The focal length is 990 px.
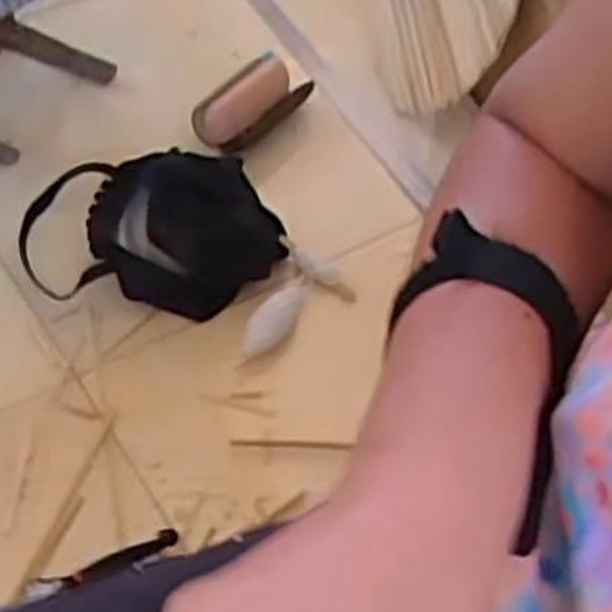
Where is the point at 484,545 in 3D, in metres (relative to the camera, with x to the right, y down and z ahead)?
(0.047, 0.063, 0.266)

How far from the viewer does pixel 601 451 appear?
0.303 m

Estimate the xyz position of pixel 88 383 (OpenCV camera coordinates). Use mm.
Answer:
(-205, 73, 919)

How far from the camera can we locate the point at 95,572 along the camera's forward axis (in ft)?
2.589

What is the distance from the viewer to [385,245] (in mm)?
1054

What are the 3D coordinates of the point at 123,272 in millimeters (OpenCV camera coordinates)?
(-177, -32, 949)

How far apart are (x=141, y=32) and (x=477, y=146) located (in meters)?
0.960

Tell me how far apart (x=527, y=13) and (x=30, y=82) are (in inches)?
22.36

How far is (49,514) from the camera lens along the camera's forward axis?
82.9 centimetres

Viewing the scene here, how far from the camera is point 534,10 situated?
1056mm

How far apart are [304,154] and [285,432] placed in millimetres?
403

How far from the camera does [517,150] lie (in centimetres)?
40.5

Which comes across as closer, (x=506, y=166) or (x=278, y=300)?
(x=506, y=166)

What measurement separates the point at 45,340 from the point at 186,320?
0.458 feet

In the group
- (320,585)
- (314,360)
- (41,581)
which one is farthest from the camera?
(314,360)

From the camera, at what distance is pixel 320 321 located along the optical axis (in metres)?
1.008

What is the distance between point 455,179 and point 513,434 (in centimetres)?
16.2

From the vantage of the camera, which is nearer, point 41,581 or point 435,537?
point 435,537

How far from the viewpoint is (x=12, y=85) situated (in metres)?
1.173

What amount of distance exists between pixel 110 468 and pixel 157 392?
92mm

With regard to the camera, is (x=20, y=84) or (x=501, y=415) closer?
(x=501, y=415)

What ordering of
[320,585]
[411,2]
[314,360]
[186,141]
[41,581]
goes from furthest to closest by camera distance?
[186,141], [411,2], [314,360], [41,581], [320,585]

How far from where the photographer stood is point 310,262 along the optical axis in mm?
1022
